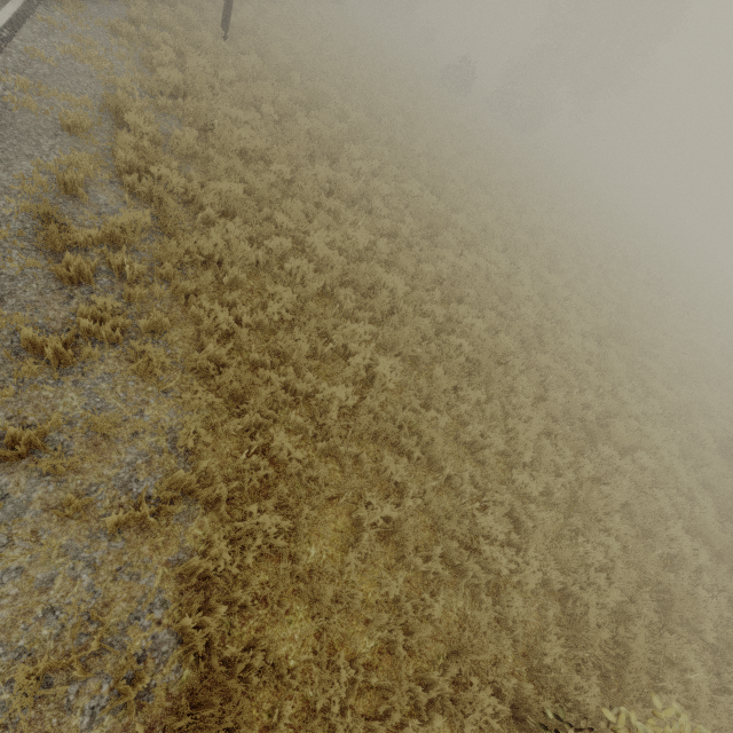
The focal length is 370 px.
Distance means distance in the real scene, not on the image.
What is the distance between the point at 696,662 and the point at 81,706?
8081 millimetres

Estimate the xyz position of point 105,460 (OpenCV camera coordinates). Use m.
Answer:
(-2.84, 1.03, 3.99)

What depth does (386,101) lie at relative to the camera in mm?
18406

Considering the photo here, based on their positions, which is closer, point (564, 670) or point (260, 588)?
point (260, 588)

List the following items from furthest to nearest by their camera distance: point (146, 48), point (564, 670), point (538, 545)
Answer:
point (146, 48) > point (538, 545) > point (564, 670)

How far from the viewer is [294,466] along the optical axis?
491 centimetres

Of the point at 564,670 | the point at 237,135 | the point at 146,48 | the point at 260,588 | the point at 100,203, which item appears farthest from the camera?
the point at 146,48

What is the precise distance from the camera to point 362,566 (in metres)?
4.53

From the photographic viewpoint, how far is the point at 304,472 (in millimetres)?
5191

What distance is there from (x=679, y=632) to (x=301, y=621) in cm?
643

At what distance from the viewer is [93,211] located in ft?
19.9

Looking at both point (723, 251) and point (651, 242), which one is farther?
point (723, 251)

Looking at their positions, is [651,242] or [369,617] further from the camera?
[651,242]

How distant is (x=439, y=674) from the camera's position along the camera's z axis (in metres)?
4.11

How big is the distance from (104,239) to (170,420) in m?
3.29

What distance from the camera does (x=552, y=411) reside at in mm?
8172

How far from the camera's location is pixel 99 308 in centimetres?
493

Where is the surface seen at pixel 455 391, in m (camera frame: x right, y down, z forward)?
(1.86, 0.52, 7.68)

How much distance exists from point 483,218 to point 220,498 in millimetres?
12914

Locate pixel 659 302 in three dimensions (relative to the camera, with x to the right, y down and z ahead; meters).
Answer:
(15.02, -3.26, 18.81)
